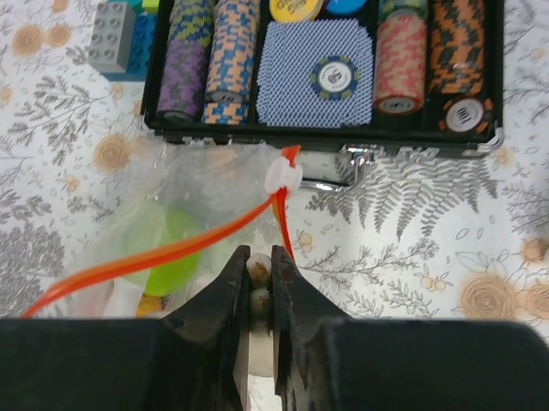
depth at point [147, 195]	34.9 cm
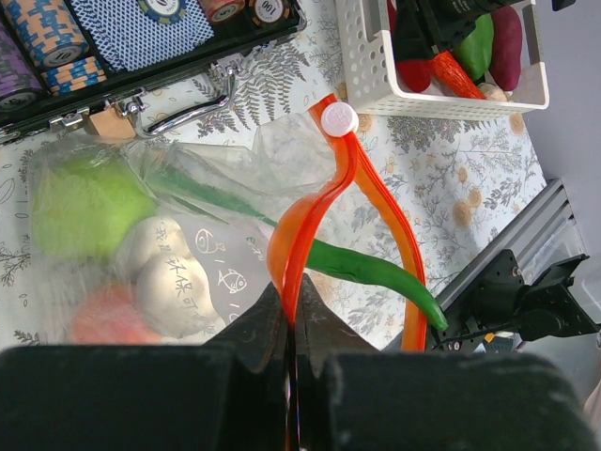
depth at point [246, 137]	39.3 cm
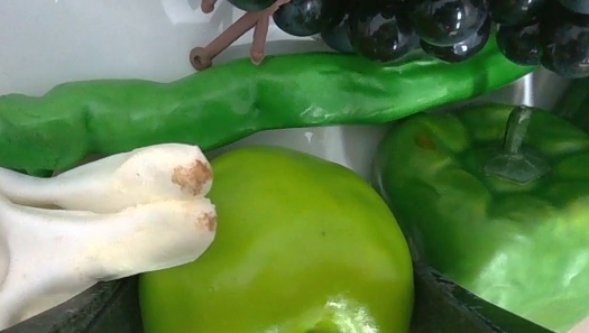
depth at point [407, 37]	12.5 cm
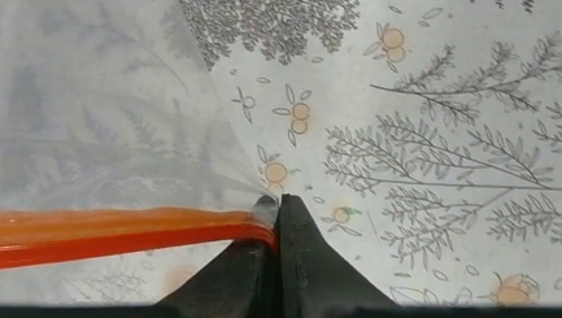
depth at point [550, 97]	24.6 cm
